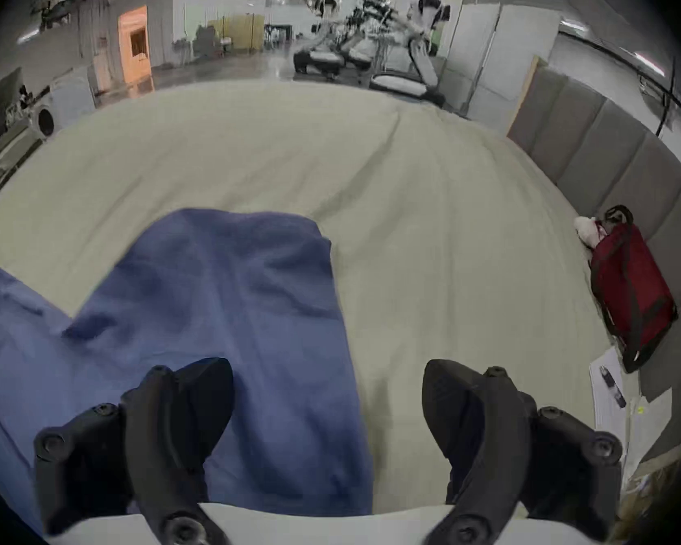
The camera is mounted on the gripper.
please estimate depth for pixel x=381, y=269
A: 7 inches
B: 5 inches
A
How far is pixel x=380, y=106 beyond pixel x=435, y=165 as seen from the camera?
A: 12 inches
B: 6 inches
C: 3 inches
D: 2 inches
B
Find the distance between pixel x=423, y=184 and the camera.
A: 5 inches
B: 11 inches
B
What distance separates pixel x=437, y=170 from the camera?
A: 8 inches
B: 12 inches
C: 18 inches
B
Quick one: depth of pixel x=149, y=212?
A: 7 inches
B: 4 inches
A
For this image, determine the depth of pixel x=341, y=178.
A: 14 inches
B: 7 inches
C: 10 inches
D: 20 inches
C
